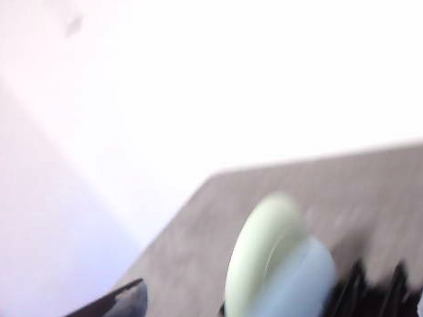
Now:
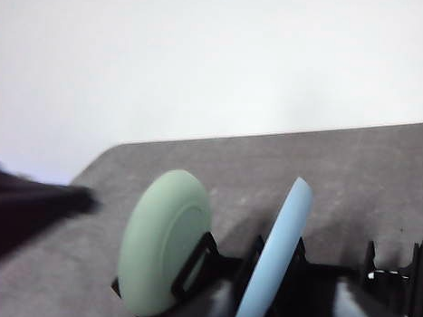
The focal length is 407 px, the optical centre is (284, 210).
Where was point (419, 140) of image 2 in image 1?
out of view
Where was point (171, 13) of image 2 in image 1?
[261, 45]
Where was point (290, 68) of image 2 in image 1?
[380, 83]
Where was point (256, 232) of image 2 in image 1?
[354, 254]
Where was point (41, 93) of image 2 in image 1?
[151, 130]
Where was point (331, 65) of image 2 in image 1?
out of view
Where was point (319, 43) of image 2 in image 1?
[410, 54]
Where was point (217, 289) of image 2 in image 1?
on the gripper
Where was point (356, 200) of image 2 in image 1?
out of view
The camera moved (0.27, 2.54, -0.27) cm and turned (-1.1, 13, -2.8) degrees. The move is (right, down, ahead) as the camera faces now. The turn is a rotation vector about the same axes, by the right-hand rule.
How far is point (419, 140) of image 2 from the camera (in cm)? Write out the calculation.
Same point in image 1: out of view, so can't triangulate
Depth ≈ 74.2 cm
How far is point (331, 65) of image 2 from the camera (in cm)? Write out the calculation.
Same point in image 1: out of view, so can't triangulate
Depth ≈ 76.7 cm
